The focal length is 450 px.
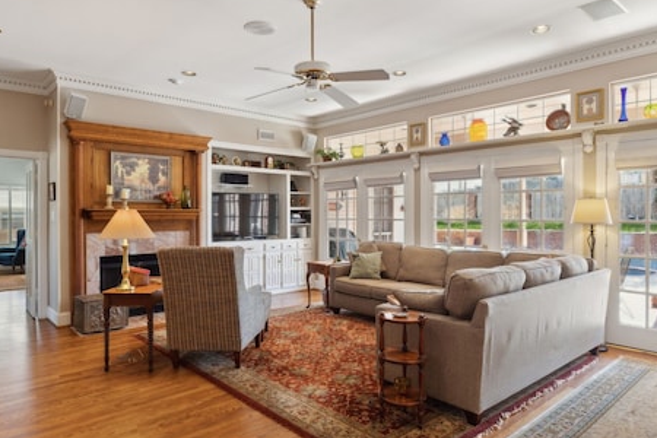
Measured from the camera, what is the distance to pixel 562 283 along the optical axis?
347 centimetres

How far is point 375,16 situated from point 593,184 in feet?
8.94

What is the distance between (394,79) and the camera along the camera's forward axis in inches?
219

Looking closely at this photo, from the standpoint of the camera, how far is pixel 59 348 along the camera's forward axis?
4273mm

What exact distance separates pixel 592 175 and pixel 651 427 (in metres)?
2.56

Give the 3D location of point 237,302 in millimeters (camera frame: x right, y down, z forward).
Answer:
(-724, 662, 3563)

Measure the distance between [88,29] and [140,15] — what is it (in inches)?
25.3

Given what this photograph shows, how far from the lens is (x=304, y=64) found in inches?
133

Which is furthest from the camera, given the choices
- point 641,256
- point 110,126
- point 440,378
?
point 110,126

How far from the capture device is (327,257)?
7.53 m

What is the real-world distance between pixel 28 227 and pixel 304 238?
3.97m

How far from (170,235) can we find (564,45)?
4999mm

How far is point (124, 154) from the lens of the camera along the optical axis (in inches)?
220

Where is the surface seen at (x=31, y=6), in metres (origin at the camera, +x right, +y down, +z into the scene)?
(-2.33, -1.66, 3.48)

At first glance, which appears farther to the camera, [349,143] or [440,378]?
[349,143]

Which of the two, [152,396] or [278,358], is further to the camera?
[278,358]

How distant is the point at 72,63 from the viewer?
4.84 m

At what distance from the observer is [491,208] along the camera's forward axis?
543 cm

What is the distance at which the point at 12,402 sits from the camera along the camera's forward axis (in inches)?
120

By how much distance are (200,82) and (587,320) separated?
487 centimetres

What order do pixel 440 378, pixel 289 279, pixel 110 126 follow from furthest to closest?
pixel 289 279
pixel 110 126
pixel 440 378

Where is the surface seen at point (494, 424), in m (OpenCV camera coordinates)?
(1.00, 1.25, 2.81)

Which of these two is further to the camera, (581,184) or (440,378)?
(581,184)
